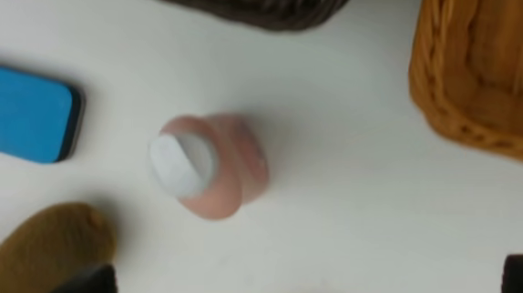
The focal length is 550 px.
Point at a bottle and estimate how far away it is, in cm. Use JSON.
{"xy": [232, 180], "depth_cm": 25.2}
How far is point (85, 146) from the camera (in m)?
0.336
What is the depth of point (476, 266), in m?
0.332
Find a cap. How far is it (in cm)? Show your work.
Location: (180, 161)
Edges: (182, 134), (182, 198)
Apparent span = 198 − 134 = 64 px
Actual span ≈ 2.7 cm
Depth = focal length × actual span ÷ apparent span = 550 × 2.7 ÷ 64 = 23.2 cm
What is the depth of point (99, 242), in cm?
31.8
